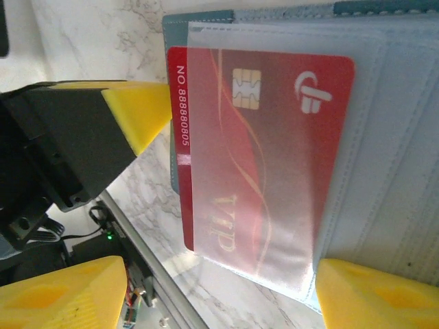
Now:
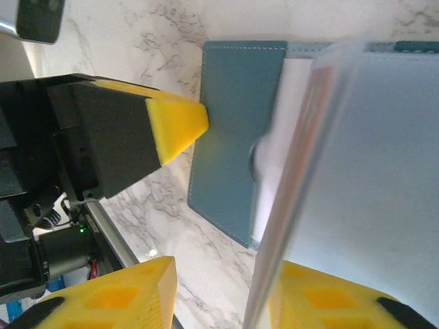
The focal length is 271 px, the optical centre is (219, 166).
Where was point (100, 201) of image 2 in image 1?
[120, 208]
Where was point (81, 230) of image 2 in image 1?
[109, 237]
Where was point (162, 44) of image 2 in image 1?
[136, 40]
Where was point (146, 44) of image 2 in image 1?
[124, 44]
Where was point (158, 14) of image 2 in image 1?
[126, 9]
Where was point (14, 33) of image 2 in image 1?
moved
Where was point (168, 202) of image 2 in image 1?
[172, 203]
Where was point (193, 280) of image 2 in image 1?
[208, 281]
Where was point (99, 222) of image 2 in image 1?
[124, 227]
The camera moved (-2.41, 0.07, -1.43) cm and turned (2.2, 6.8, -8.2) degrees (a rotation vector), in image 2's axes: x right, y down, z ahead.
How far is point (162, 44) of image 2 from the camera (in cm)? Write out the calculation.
In image 1: (136, 40)
Lens distortion: small
With the camera's turn undone = (136, 40) rotated by (-2.2, -6.8, 8.2) degrees = (120, 35)
Parallax in x = 120 - 162 = -42 px
Pixels from centre = 120 - 219 = -99 px
Depth = (focal length * move right - pixels from centre * move ahead) / parallax = (271 * (-2.41) - (-99) * (-1.43)) / (-42) = (-653.11 - 141.57) / (-42) = -794.68 / (-42) = 18.9 cm
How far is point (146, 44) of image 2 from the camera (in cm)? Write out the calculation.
In image 1: (124, 44)
Lens distortion: small
With the camera's turn undone = (124, 44) rotated by (-2.2, -6.8, 8.2) degrees = (107, 36)
Parallax in x = 107 - 146 = -39 px
Pixels from centre = 107 - 219 = -112 px
Depth = (focal length * move right - pixels from centre * move ahead) / parallax = (271 * (-2.41) - (-112) * (-1.43)) / (-39) = (-653.11 - 160.16) / (-39) = -813.27 / (-39) = 20.9 cm
